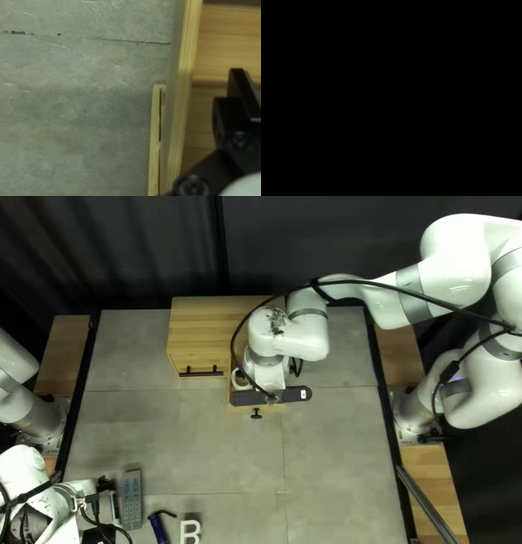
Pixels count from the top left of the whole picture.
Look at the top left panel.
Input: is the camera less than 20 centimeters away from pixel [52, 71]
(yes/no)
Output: no
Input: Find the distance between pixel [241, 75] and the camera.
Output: That's 13.9 centimeters.
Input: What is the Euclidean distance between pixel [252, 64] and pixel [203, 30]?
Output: About 3.7 centimeters apart.
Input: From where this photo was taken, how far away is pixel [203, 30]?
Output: Close to 20.5 centimeters.
